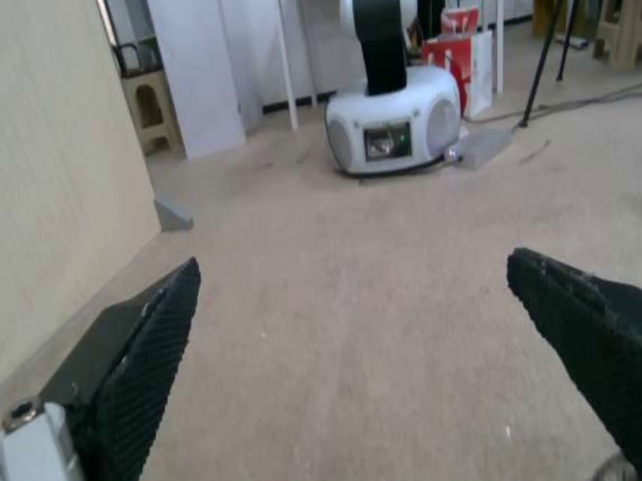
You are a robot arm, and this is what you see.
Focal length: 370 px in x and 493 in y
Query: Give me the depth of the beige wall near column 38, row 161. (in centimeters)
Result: 90.1
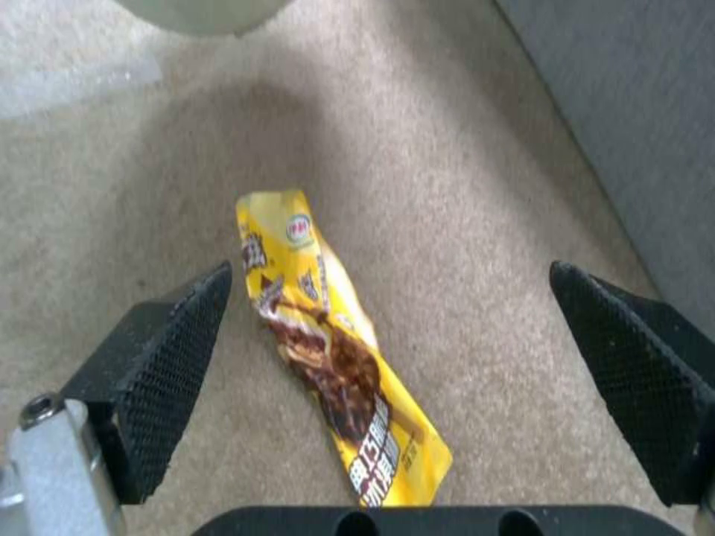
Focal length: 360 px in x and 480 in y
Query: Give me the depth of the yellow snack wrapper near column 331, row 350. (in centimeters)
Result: 25.1
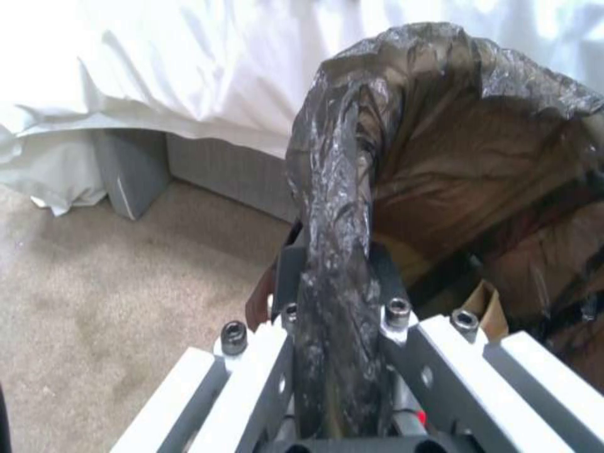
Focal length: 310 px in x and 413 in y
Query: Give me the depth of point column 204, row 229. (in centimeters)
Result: 69.9
